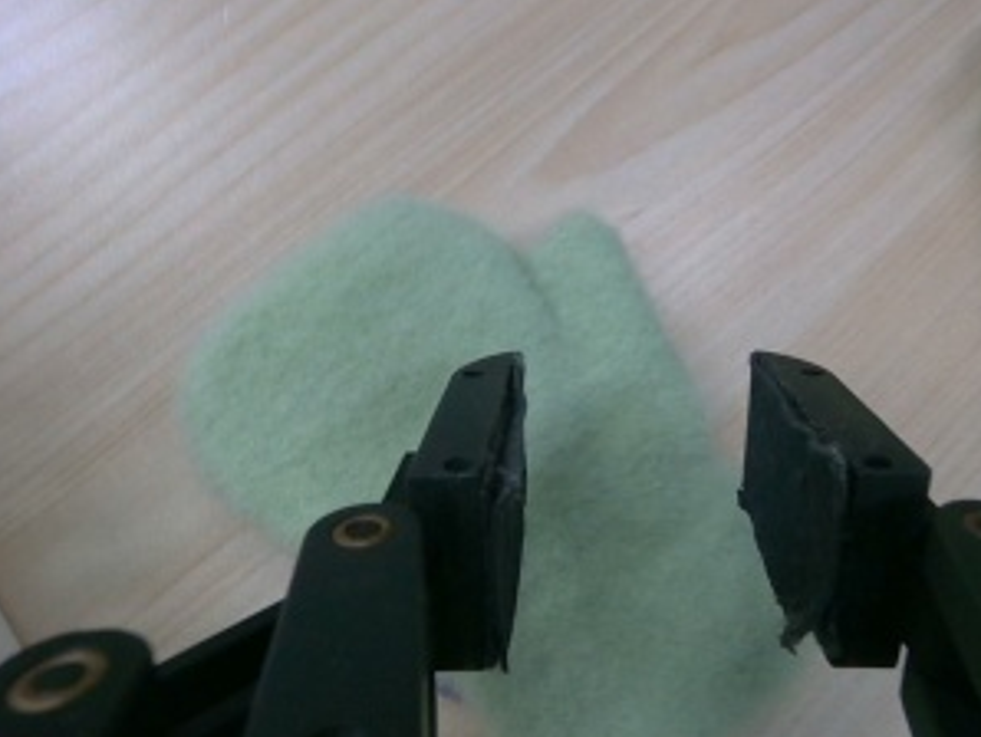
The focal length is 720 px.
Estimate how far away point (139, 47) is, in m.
0.177
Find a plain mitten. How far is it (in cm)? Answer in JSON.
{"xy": [426, 373], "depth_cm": 12.7}
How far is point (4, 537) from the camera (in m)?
0.140
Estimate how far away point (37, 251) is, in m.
0.160
